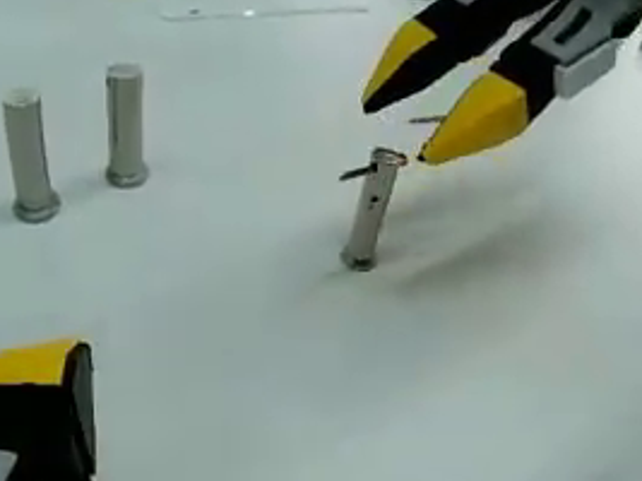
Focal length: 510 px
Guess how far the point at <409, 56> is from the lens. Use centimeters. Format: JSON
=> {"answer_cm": 21.5}
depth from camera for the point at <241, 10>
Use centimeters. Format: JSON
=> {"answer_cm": 54.2}
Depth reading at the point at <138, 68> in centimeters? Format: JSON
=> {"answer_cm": 24.0}
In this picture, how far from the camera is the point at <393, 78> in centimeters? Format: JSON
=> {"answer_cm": 21.9}
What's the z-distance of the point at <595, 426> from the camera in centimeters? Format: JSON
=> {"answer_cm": 19.5}
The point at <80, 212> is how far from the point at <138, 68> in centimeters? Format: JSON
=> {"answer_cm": 8.1}
